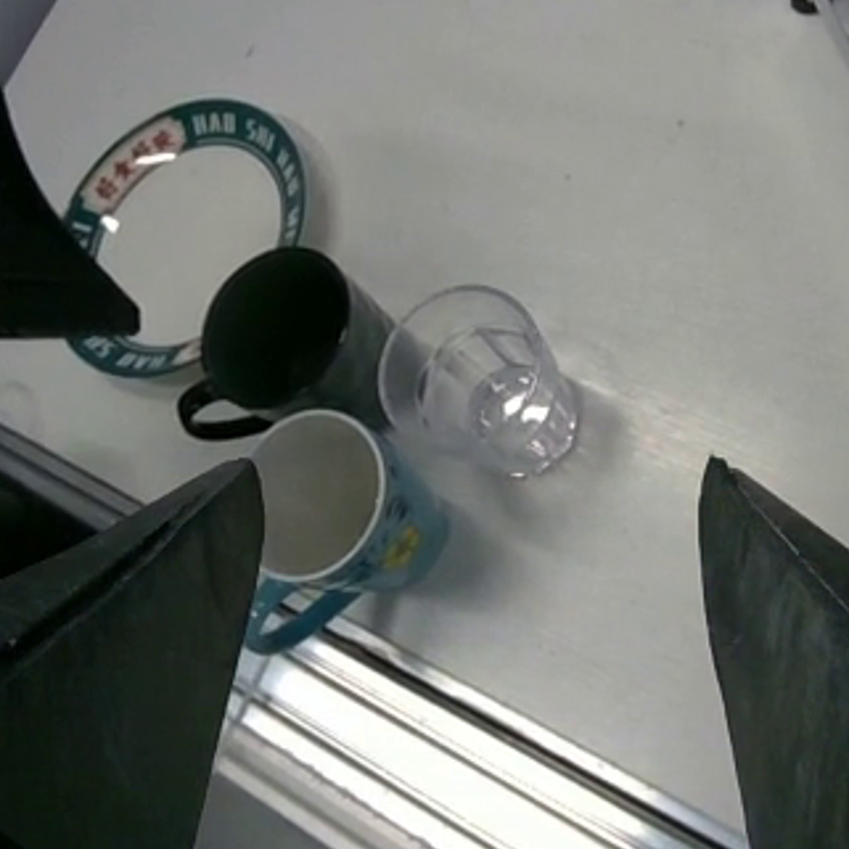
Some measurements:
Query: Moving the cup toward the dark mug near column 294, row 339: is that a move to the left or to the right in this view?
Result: left
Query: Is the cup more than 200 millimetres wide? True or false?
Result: false
